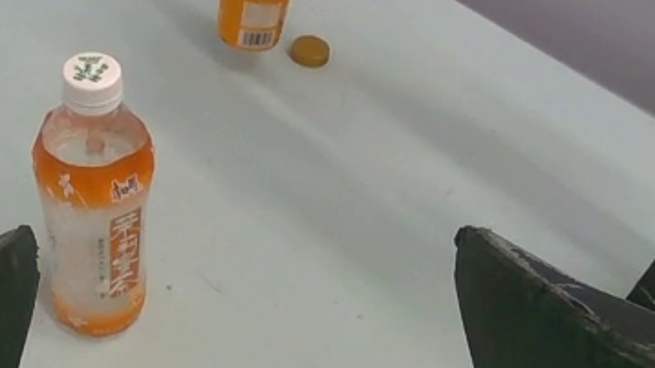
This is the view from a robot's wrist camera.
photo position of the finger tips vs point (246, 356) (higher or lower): Higher.
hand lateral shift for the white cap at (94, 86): 3.0 inches to the left.
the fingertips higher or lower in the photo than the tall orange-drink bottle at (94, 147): Lower.
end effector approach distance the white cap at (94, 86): 6.7 inches.
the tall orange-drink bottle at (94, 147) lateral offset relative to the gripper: 3.2 inches to the left.
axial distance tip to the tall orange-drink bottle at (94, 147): 6.3 inches.
